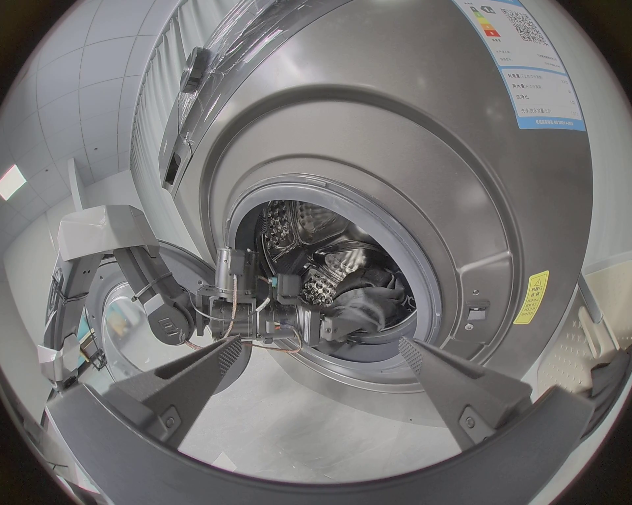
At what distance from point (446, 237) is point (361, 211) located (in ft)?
0.215

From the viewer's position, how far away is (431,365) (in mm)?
61

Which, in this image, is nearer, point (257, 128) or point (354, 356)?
point (257, 128)

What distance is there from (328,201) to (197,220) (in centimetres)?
28.0

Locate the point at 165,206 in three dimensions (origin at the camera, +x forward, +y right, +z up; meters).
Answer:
(1.731, -1.952, 0.590)

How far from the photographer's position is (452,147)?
0.073m

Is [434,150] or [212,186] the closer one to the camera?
[434,150]

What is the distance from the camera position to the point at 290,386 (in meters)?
0.540

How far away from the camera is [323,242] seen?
0.550 metres

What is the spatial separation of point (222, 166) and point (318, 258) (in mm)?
464

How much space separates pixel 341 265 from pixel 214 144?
0.497 metres

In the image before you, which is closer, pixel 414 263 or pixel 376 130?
pixel 376 130

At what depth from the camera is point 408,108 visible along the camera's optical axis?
0.073 metres

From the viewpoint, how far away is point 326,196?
131 millimetres

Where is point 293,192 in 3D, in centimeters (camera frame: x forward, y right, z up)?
(14.6, -2.0, 5.3)

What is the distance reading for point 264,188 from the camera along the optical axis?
0.532ft

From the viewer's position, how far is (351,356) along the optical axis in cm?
27.9

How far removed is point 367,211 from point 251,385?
81.6 centimetres

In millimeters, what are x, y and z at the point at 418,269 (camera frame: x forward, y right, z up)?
(122, 80, -13)

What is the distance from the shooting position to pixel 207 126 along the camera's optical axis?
14.9cm

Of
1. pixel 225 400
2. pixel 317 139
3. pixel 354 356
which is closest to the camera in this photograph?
pixel 317 139

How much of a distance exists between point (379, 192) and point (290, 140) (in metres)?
0.086

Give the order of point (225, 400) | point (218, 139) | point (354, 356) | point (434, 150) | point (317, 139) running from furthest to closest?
point (225, 400)
point (354, 356)
point (218, 139)
point (317, 139)
point (434, 150)
